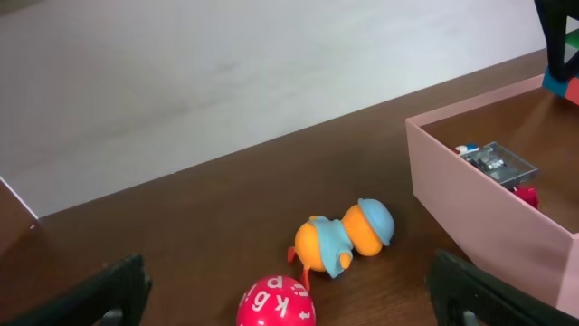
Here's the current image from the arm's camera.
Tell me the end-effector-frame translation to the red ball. 0.4 inches to the left, 4.5 inches down and 3.0 inches forward
